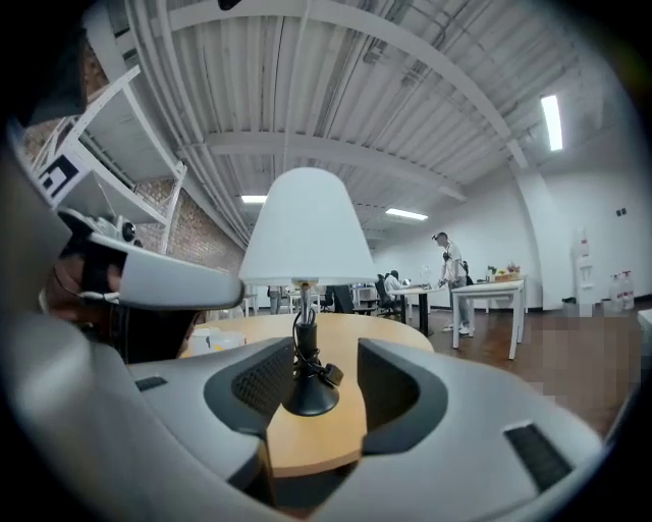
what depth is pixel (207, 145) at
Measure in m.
1.26

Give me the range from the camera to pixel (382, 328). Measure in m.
0.59

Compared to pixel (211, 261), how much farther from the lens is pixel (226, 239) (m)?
0.77

